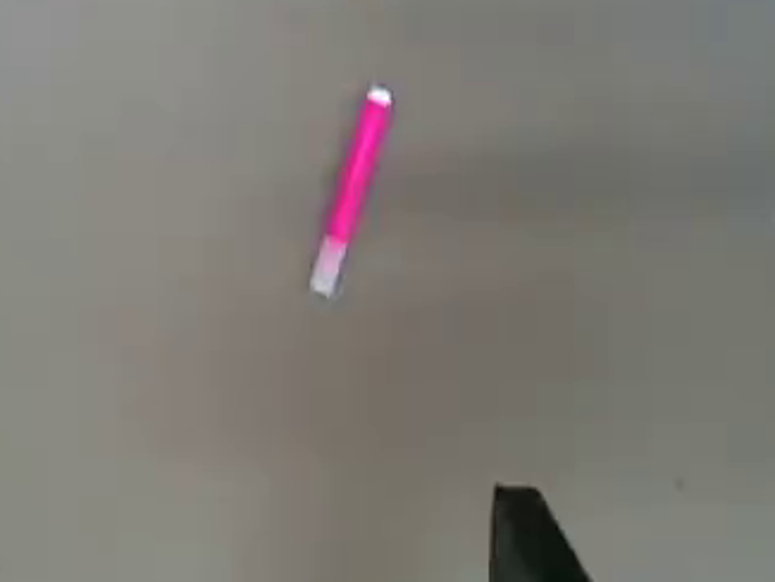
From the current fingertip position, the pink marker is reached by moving 0.05 metres to the right, 0.00 metres up and 0.42 metres forward.
